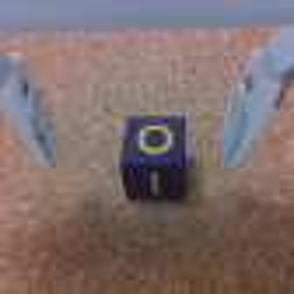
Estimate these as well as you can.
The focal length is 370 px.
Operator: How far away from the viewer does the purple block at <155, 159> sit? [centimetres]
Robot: 18.5 centimetres.
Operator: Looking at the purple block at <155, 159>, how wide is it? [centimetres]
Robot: 3.0 centimetres.
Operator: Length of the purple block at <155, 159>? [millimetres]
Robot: 44 millimetres.
